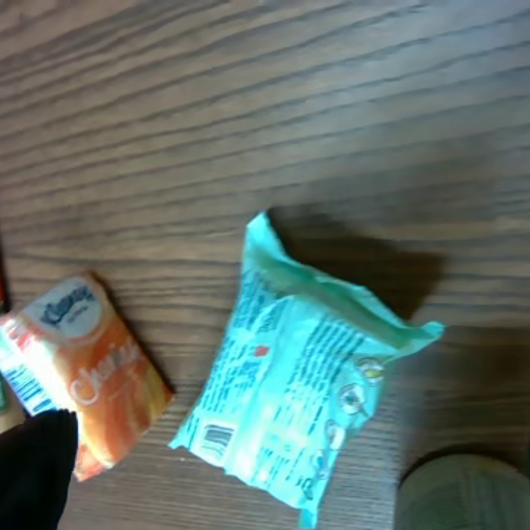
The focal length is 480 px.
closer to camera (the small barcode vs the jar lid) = jar lid
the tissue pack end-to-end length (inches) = 3
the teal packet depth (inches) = 7
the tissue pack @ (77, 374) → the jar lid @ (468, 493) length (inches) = 6
